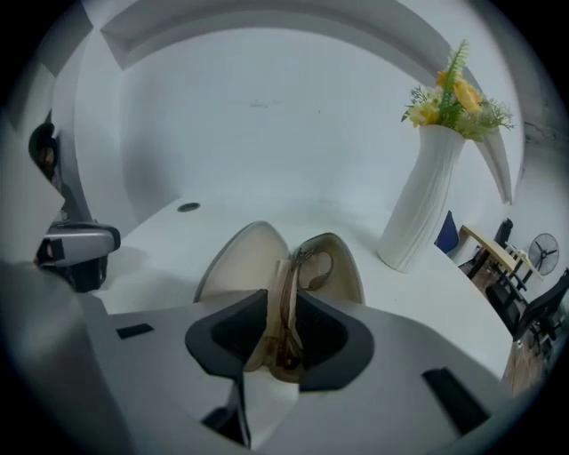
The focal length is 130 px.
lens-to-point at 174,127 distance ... 30.0 centimeters.
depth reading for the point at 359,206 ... 45.6 centimeters.
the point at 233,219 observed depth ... 30.7 centimeters.
